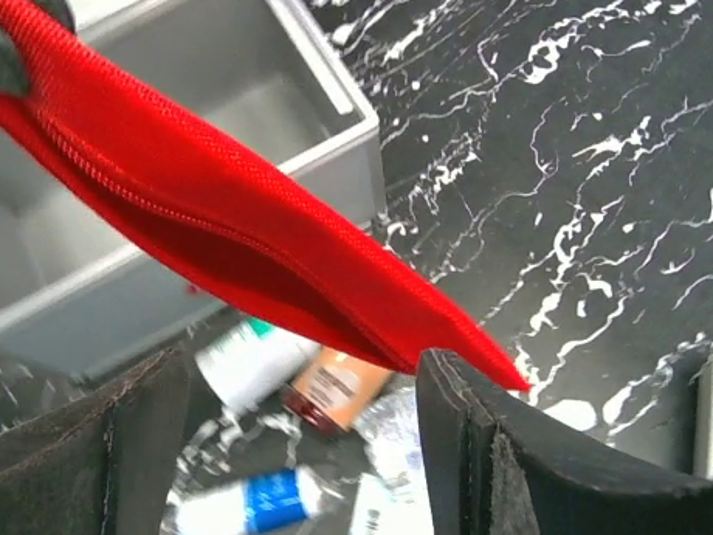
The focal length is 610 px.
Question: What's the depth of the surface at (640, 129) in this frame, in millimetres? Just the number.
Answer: 446

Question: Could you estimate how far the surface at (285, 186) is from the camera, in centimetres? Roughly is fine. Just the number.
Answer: 15

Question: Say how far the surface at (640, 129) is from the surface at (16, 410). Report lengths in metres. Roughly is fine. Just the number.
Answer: 0.48

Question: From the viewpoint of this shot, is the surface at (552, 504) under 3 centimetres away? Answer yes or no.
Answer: no

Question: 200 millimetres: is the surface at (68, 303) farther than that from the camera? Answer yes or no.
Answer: yes

